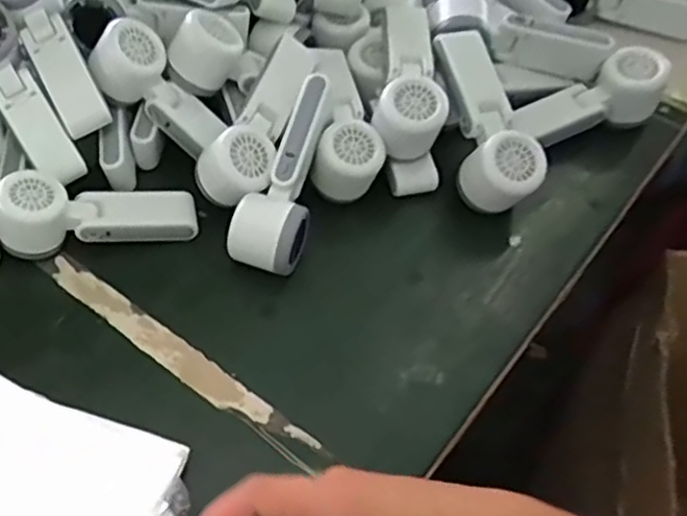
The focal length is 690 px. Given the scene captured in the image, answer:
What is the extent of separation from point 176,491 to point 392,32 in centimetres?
46.0

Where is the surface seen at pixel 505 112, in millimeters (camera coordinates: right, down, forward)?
(135, -124, 653)

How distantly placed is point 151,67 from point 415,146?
0.798 ft

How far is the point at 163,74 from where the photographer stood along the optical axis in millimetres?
624

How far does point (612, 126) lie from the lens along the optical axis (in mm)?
737

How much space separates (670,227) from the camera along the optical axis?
48.30 inches

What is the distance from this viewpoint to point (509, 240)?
66.2cm

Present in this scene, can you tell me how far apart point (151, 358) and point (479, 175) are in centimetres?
31.8

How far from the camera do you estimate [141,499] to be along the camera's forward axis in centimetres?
40.7

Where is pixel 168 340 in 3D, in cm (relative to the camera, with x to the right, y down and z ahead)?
(-14.1, 6.6, 53.3)

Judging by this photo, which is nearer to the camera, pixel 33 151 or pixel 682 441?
pixel 33 151

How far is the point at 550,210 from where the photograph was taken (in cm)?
68.5

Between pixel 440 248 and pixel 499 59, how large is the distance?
0.213m

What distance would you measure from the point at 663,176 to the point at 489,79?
61.9 cm

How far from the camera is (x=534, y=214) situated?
0.683m

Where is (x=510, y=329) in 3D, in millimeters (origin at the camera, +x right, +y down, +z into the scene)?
(128, 59, 570)

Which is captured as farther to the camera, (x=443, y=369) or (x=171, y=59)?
(x=171, y=59)

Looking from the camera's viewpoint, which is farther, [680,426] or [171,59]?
[680,426]

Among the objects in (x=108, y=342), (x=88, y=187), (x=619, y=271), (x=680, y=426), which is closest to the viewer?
(x=108, y=342)

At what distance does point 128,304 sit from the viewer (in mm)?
548

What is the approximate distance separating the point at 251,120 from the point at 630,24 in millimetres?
470

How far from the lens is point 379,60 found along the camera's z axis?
70.2 cm

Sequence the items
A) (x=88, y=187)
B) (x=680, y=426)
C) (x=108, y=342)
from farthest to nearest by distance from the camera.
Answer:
1. (x=680, y=426)
2. (x=88, y=187)
3. (x=108, y=342)
